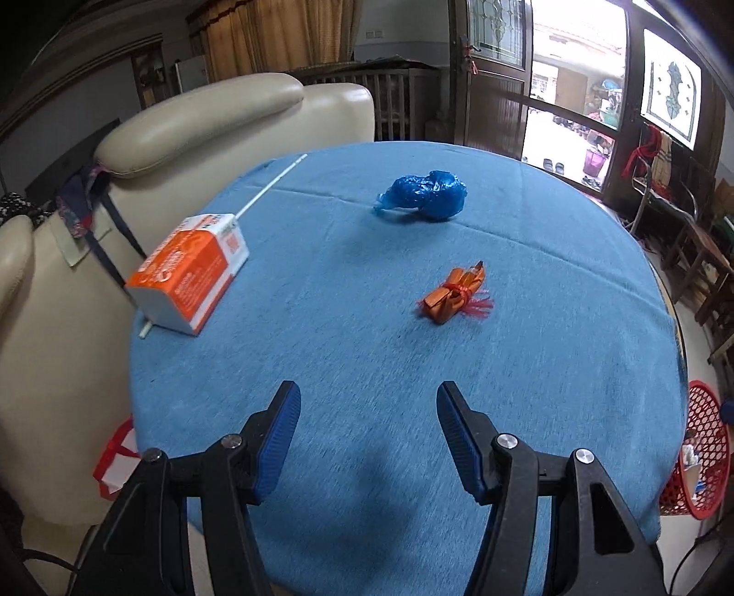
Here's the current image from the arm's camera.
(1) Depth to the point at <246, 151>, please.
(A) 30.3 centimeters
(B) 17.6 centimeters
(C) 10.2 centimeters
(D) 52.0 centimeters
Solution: D
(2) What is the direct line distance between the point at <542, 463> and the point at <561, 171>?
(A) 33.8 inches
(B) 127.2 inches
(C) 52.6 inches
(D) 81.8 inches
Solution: B
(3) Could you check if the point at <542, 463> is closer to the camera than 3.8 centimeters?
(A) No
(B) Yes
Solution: A
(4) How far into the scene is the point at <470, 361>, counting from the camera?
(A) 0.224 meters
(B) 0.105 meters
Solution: A
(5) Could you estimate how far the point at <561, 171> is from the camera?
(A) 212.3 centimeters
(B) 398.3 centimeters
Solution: A
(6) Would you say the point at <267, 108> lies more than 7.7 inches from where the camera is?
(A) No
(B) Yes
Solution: B
